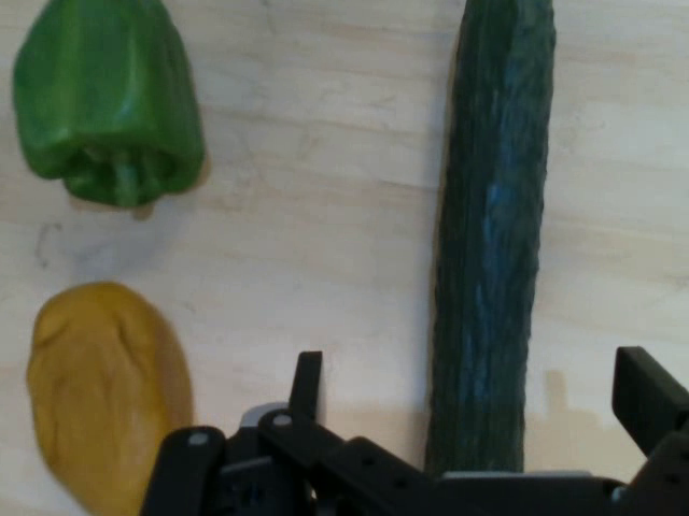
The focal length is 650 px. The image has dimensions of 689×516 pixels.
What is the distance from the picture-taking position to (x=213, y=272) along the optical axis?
0.30m

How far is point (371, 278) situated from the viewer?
11.41 inches

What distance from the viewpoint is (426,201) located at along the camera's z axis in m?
0.29

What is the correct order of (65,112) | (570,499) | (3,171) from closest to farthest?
(570,499), (65,112), (3,171)

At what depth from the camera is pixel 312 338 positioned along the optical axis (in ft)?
0.95

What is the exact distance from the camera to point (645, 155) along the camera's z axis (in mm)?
277

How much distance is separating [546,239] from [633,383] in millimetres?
128

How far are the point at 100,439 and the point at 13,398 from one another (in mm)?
95

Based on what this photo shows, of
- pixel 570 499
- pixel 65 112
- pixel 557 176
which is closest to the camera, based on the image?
pixel 570 499

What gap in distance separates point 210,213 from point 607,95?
0.18 metres

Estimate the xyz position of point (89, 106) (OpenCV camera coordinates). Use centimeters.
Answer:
(-9.5, -5.6, 24.3)

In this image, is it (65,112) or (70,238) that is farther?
(70,238)

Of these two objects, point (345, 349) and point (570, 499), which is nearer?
point (570, 499)

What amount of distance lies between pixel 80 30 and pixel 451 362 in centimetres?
18.8

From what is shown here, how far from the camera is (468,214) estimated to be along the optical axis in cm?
24.6

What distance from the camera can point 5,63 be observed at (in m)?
0.35

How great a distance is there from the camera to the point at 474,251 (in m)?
0.24

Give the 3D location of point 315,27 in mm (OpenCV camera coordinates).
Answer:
(-14, -110, 311)

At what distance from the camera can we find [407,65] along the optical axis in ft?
0.99

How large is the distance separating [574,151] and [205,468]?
22.4 cm

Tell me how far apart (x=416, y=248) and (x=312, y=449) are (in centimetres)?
17.8

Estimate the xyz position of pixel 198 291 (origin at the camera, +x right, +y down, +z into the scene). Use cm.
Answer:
(-6.8, 1.6, 30.2)

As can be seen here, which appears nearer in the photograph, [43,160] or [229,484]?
[229,484]
